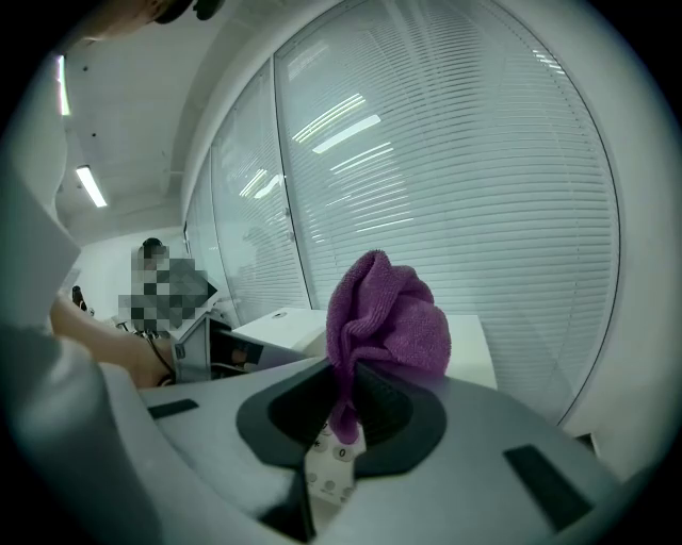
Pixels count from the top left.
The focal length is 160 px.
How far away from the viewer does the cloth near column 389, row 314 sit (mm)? 97 millimetres
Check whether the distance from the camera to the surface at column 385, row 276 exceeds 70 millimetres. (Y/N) Y
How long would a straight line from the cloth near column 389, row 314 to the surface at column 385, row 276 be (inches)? 1.0 inches
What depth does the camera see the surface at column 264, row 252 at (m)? 0.832 metres
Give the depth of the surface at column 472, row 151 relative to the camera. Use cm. 27.1 centimetres
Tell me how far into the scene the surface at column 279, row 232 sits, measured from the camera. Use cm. 71.8 centimetres
